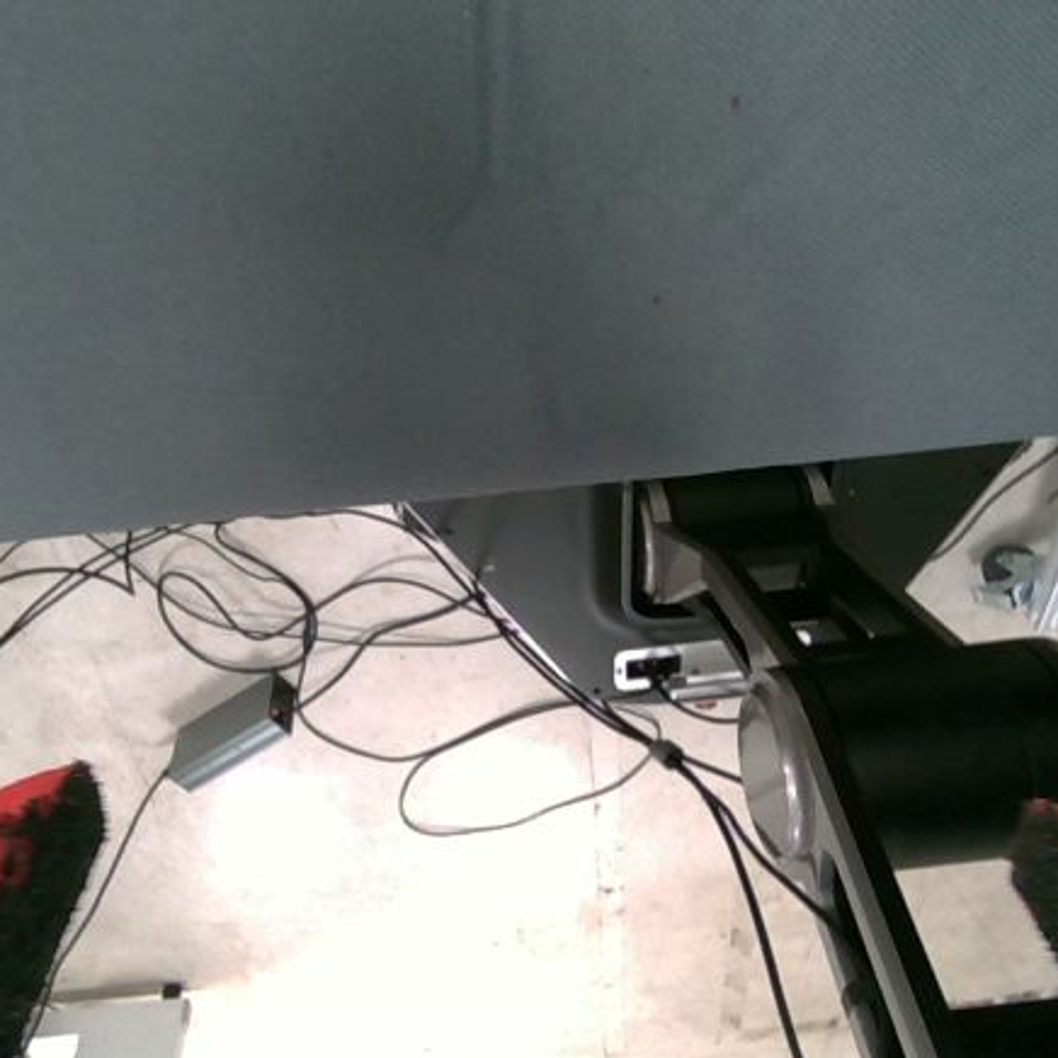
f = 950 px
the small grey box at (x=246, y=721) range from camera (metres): 1.371
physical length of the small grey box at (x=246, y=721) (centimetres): 22.5
